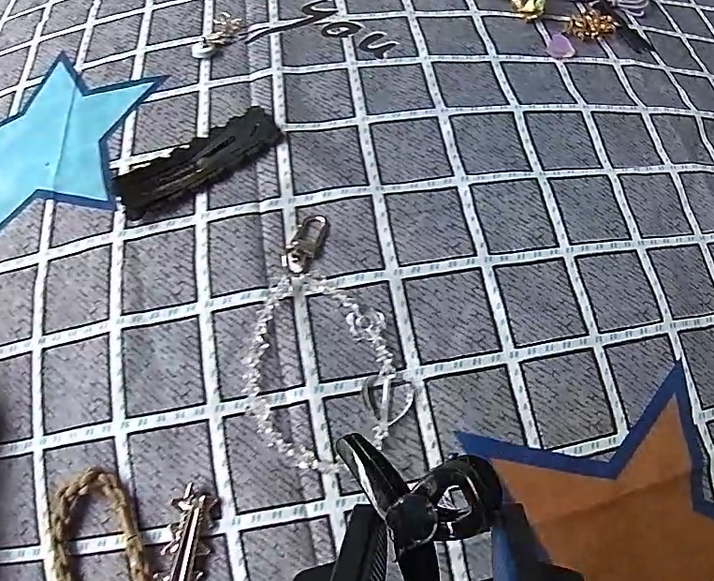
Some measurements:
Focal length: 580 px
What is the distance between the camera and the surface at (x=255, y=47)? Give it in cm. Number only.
30.2
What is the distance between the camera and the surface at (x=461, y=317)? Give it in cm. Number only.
23.3
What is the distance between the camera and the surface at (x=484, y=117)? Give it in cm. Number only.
27.9
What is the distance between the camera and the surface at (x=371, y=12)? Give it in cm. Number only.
31.7
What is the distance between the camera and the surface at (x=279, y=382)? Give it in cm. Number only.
21.9
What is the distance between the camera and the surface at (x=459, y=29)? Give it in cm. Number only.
31.4
